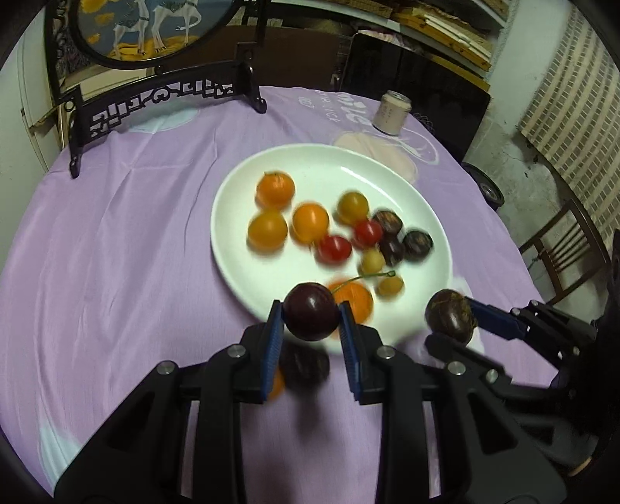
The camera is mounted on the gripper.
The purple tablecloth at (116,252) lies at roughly 18.5 centimetres from the camera.
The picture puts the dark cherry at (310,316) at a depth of 10.6 centimetres.
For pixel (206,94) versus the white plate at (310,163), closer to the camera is the white plate at (310,163).
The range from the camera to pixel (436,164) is 41.3 centimetres.
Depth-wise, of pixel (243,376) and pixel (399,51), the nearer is pixel (243,376).
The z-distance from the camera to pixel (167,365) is 6.6 centimetres.
